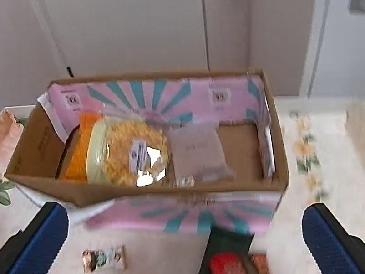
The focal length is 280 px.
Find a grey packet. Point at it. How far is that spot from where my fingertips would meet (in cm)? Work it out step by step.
Where the fingertips would meet: pixel (184, 203), depth ≈ 12.9 cm
Grey packet: pixel (198, 155), depth ≈ 35.3 cm
Forward = object depth − fingertip depth = 35.3 − 12.9 = 22.4 cm
Right of the fingertips ≈ 1.9 cm
Down from the fingertips ≈ 0.0 cm
Straight-line distance = √(forward² + right² + down²) = √(22.4² + 1.9² + 0.0²) = 22.5 cm
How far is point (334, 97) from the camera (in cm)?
39.2
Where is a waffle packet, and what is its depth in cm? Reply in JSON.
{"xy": [132, 152], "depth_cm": 34.3}
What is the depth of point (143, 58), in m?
1.36
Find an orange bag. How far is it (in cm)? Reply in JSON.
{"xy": [75, 155], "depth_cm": 36.0}
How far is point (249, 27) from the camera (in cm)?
118.8
